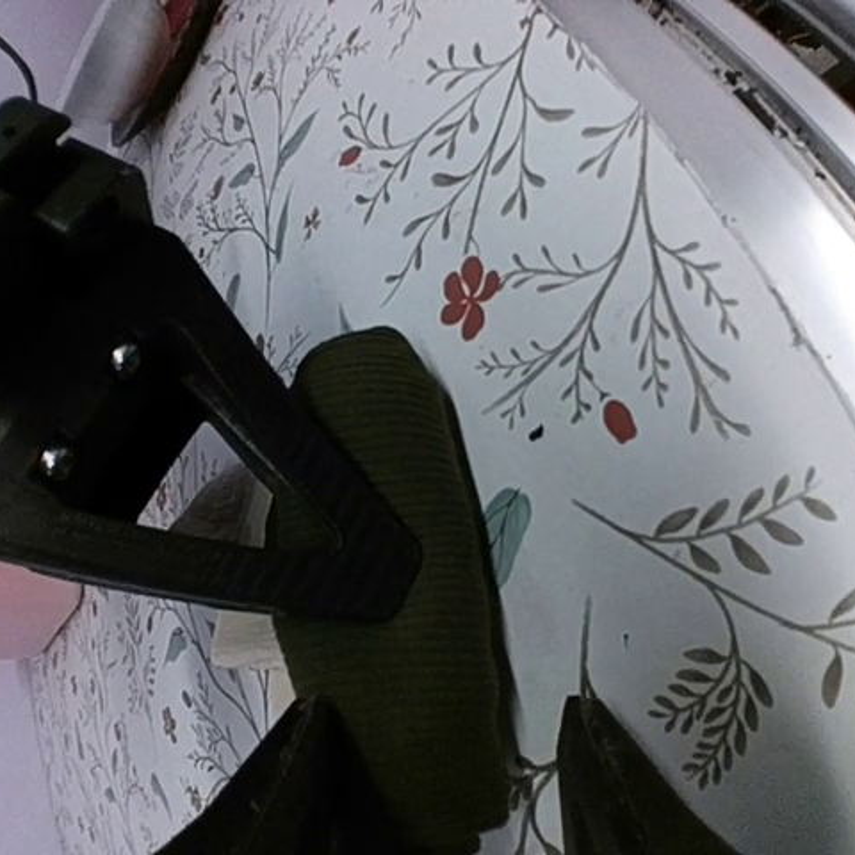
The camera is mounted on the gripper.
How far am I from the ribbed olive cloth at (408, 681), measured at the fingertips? 11mm.
